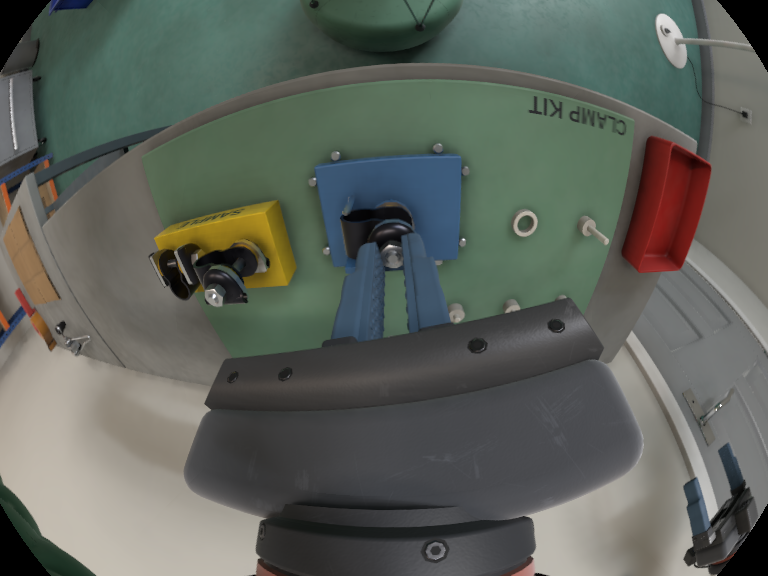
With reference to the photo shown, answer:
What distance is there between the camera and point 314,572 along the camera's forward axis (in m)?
0.02

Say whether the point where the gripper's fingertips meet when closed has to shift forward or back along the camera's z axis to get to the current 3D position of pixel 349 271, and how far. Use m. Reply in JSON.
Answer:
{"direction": "forward", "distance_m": 0.020}

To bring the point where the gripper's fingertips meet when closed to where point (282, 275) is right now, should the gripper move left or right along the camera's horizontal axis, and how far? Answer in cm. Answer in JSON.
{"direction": "left", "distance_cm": 9.3}

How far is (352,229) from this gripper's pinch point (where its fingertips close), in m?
0.03

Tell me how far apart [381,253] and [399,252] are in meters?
0.01

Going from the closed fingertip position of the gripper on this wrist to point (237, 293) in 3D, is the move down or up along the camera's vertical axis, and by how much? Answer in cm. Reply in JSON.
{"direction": "down", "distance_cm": 2.4}

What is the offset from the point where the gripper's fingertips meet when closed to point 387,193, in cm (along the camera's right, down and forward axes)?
(-0.2, -5.1, 4.0)

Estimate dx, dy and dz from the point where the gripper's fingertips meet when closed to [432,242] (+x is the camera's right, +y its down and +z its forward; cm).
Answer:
(3.5, -1.8, 6.4)

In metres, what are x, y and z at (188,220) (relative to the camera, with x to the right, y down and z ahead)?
(-0.198, -0.068, 0.212)

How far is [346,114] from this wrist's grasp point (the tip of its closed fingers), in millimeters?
115

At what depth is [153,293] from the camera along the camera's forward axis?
292 mm

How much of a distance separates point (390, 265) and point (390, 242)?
13 millimetres

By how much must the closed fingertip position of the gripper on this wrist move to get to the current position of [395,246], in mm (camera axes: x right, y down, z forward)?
(1, -3, -7)

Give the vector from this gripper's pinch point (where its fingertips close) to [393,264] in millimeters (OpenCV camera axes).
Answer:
(0, 7, -1)

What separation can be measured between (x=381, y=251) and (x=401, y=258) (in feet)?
0.04

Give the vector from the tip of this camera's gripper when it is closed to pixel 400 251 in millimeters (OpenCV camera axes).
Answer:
(4, 0, -6)

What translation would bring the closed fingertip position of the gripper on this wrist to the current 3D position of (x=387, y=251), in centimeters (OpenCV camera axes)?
(-0.3, 0.0, -0.6)

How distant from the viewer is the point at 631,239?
0.706 ft

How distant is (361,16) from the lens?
1.490ft

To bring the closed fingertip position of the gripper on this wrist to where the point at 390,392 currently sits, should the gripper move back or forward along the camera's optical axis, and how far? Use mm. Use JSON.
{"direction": "back", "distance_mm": 97}
